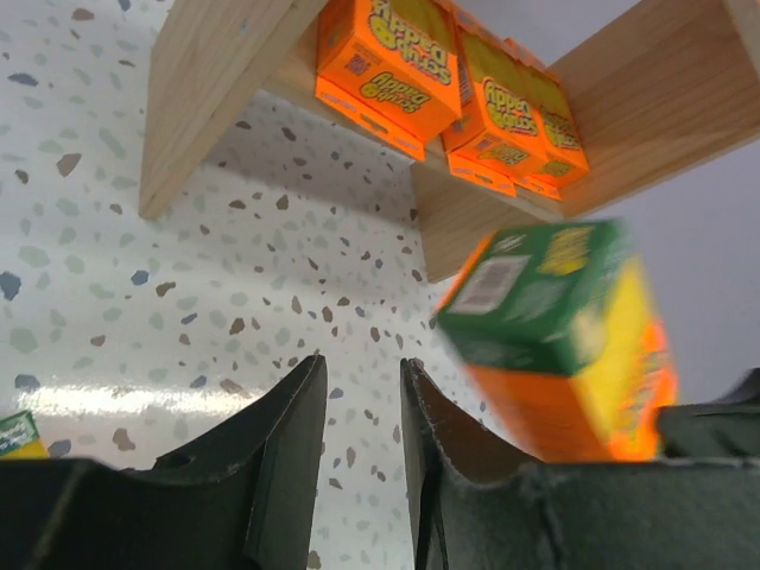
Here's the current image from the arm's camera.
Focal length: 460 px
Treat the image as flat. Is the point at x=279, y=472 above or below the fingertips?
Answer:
Below.
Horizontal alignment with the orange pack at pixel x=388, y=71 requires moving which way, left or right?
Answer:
Right.
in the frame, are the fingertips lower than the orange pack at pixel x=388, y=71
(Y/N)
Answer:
Y.
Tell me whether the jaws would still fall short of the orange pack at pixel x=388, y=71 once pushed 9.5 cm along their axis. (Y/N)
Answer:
Y.
